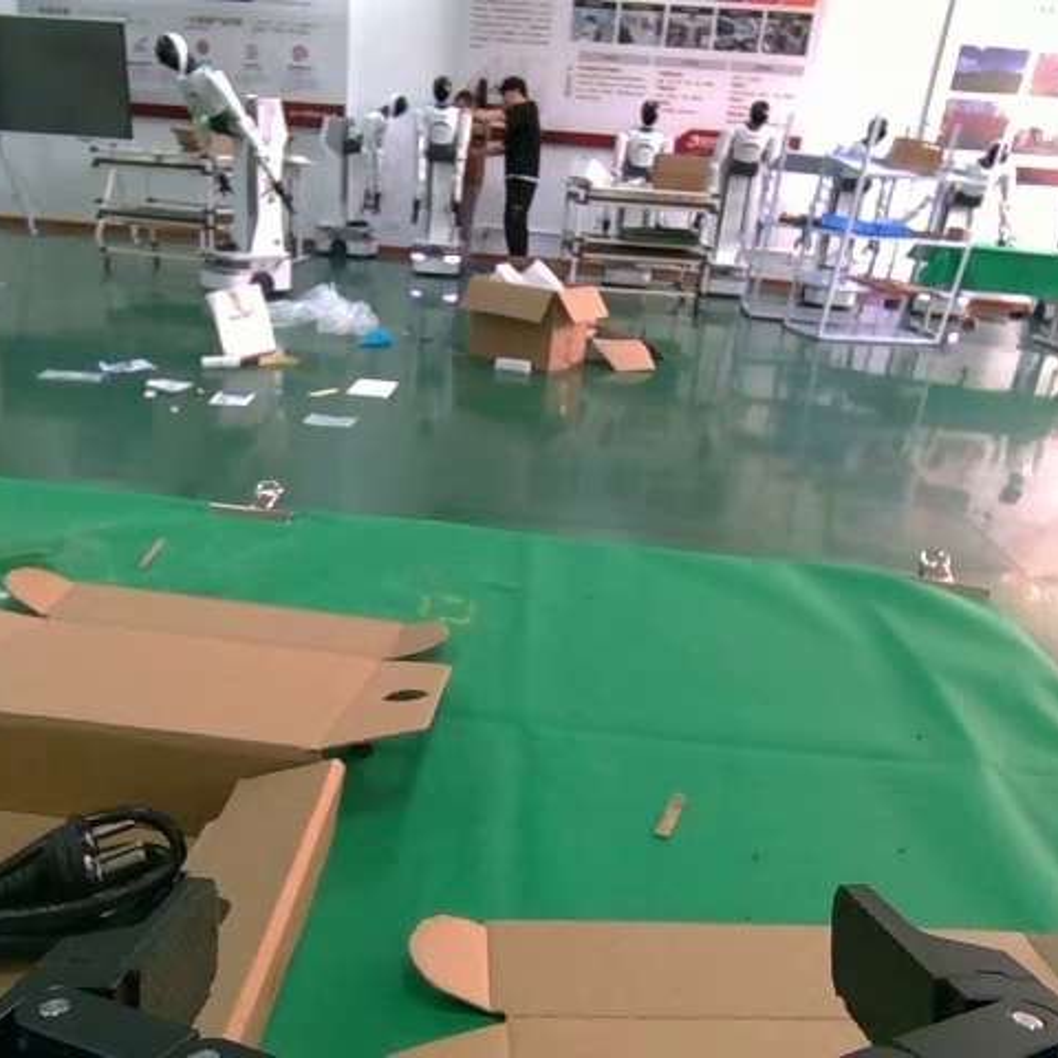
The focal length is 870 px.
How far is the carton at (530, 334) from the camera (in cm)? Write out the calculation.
Physical size ≈ 34.5 cm
Edge pixels: (528, 361), (536, 286)
Size in the image = √((536 − 528)² + (361 − 286)²) = 75 px
Distance from the camera = focal length × physical size / size in the image = 870 × 34.5 / 75 = 400.2 cm
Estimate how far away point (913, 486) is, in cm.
311.2
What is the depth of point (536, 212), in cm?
563.7
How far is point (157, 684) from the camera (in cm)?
45.6
